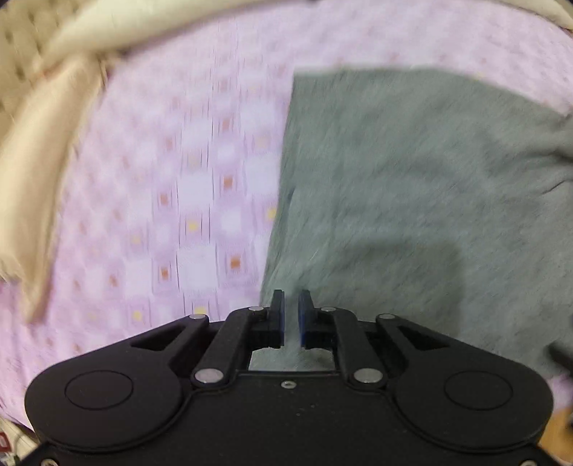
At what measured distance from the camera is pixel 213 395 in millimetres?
53

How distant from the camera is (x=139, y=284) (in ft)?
0.770

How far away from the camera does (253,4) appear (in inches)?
15.79

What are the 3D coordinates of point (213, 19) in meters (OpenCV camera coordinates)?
(-0.154, -0.437, 0.417)

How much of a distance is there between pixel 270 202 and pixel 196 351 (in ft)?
0.559

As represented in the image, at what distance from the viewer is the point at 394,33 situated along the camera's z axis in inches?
12.04

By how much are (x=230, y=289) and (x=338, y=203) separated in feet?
0.359

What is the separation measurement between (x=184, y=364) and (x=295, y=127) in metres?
0.240

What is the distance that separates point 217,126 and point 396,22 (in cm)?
34.0

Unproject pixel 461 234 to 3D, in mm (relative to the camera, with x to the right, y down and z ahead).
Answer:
(136, 1, 182)

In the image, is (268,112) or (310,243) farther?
(268,112)

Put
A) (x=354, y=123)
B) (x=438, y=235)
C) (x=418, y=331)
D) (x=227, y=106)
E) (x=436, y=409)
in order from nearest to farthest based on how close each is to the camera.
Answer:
(x=436, y=409)
(x=418, y=331)
(x=438, y=235)
(x=354, y=123)
(x=227, y=106)

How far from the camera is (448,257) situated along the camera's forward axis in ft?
0.581

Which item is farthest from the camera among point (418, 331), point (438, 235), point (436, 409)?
point (438, 235)

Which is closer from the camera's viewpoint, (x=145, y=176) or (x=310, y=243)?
(x=310, y=243)

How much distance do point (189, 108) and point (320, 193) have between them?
0.220 meters

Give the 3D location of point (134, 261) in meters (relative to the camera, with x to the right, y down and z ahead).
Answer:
(-0.155, 0.028, 0.245)

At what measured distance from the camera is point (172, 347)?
7.0 cm

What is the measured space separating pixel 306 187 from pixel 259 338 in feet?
0.497

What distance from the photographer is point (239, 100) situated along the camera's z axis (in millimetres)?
296

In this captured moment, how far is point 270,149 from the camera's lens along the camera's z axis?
0.844ft

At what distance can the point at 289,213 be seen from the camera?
0.219m

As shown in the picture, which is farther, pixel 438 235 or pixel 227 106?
pixel 227 106
